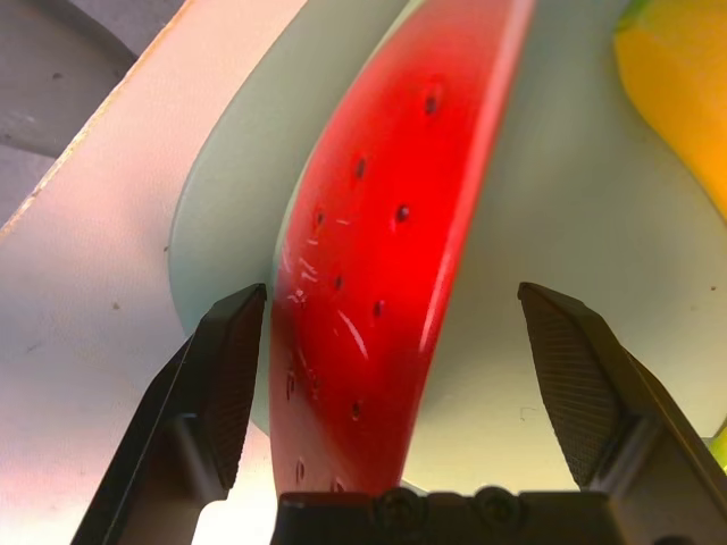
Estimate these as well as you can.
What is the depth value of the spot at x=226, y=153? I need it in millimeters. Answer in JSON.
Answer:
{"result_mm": 122}
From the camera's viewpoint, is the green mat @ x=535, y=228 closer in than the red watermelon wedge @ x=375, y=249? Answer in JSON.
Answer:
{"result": false}
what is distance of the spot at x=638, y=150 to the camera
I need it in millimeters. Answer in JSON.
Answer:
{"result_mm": 130}
